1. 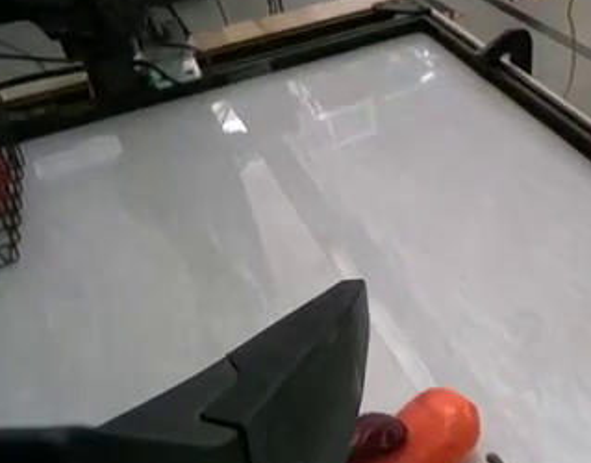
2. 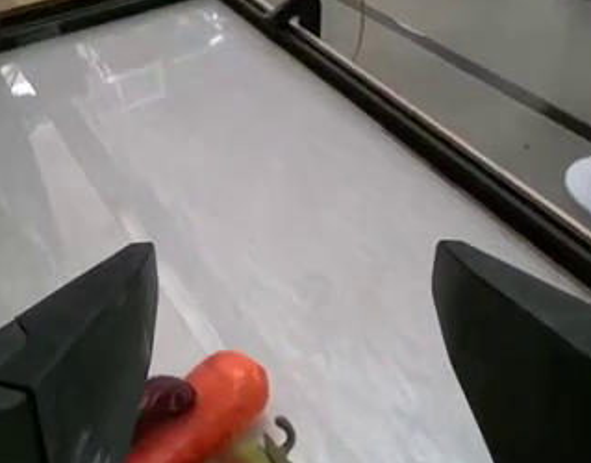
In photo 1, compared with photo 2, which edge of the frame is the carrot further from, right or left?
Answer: Left.
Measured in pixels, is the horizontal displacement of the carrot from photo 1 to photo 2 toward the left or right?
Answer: Left.
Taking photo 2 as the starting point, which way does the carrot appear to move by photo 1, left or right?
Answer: Right.
